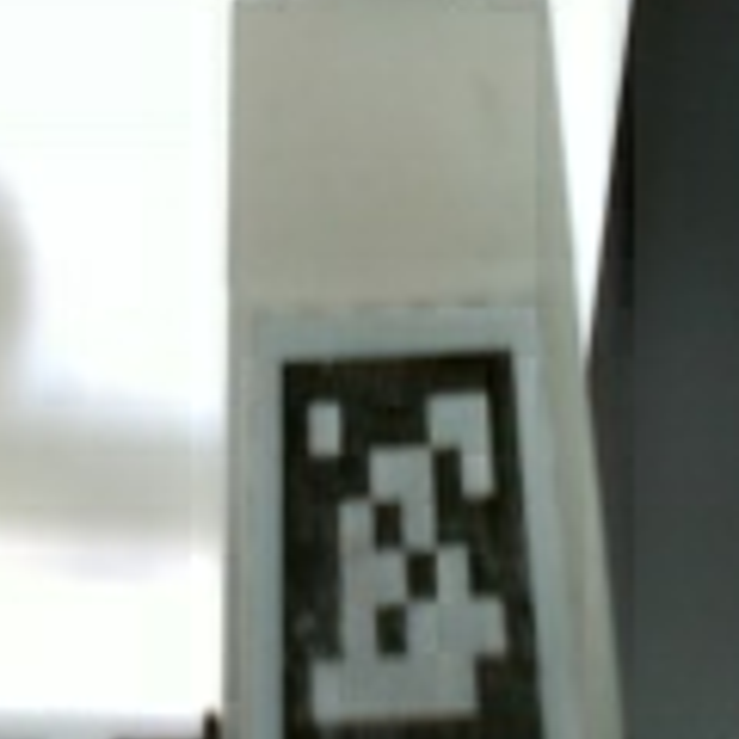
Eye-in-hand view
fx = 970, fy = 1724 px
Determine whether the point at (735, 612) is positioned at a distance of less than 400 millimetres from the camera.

Yes.

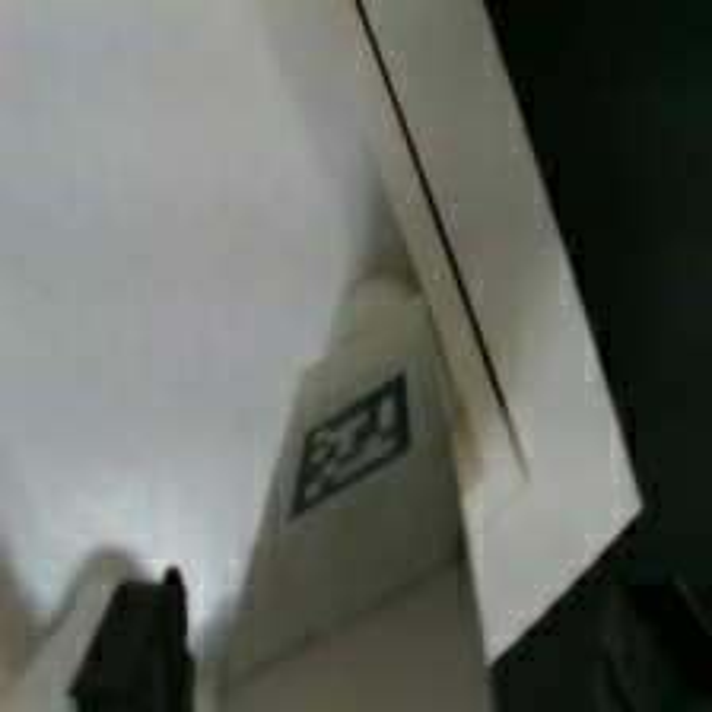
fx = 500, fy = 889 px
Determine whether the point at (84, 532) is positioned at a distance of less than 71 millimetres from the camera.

No.

